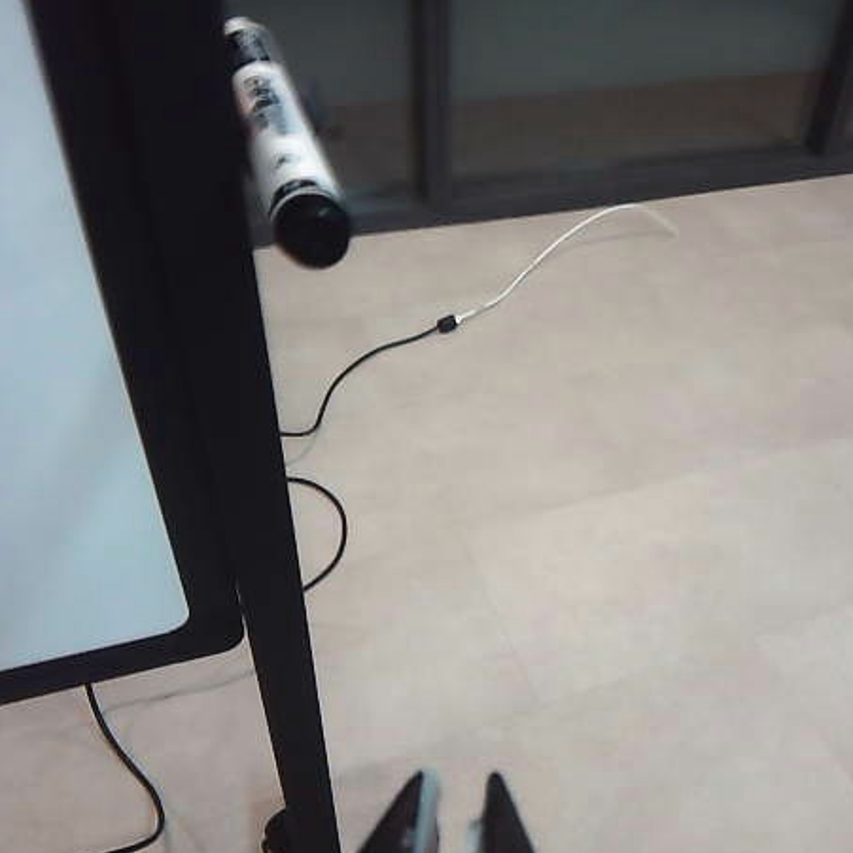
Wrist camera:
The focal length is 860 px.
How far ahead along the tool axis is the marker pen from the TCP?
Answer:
12.8 cm
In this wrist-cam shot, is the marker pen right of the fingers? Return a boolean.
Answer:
False
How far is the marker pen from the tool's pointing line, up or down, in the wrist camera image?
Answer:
Up by 4.2 cm
